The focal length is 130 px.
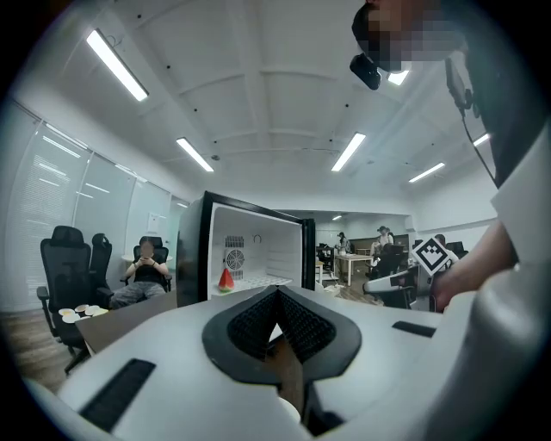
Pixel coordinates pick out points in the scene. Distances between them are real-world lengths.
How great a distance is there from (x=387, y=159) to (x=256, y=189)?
4.023 metres

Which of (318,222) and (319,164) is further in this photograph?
(318,222)

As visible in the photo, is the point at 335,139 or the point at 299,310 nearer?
the point at 299,310

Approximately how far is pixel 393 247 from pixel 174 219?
210.31 inches

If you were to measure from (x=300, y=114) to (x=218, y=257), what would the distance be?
311.6 cm

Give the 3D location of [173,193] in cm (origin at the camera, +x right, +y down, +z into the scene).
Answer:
(-286.1, -83.2, 308.9)

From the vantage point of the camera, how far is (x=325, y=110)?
208.7 centimetres

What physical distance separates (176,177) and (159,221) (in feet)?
4.570

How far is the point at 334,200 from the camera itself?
12.148 ft

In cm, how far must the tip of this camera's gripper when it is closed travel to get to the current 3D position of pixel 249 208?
27.0

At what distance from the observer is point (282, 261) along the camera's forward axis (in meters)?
0.578

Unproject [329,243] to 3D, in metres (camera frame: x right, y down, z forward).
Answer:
(1.842, 0.699, 4.236)

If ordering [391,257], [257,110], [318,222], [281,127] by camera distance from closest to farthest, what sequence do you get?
[391,257] < [257,110] < [281,127] < [318,222]

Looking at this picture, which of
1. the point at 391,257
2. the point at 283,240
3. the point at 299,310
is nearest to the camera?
the point at 299,310

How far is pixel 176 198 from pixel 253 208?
4181 mm

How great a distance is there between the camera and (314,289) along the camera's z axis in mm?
501

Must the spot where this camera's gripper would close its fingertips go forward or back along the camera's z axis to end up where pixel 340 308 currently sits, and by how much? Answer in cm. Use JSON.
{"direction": "back", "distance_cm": 4.2}

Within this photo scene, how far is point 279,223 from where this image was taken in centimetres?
48.5

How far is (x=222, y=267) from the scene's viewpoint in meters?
0.481

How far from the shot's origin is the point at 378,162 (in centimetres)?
306.9

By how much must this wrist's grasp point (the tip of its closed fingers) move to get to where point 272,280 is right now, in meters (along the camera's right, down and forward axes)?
(-0.020, 0.192, 0.420)

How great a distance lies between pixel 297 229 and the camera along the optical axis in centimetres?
54.9

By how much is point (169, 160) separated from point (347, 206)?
5.199 m

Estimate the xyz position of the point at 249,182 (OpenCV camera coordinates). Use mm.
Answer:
(-800, -1256, 3882)

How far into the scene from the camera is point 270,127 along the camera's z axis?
264.8cm

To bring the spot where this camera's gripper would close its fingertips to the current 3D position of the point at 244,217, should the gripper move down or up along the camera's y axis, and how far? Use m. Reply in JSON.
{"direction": "up", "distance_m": 0.070}

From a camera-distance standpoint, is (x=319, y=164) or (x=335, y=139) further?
(x=319, y=164)
